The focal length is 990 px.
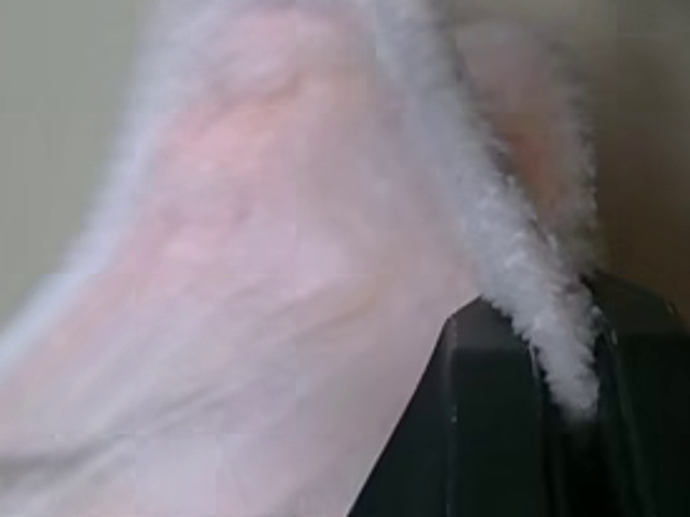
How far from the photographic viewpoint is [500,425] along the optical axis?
0.069 meters

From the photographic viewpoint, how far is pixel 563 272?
0.080 m

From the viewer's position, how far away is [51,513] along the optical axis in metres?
0.170

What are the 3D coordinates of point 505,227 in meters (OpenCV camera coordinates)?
(0.014, -0.003, 0.082)

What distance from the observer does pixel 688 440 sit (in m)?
0.066

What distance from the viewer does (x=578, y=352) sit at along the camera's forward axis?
0.075 m

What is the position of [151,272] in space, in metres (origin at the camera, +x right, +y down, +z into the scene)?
(-0.031, 0.002, 0.166)

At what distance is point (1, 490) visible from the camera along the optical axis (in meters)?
0.184

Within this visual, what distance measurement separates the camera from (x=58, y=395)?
0.608 feet

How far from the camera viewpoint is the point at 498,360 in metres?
0.074

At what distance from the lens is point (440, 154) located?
0.086m
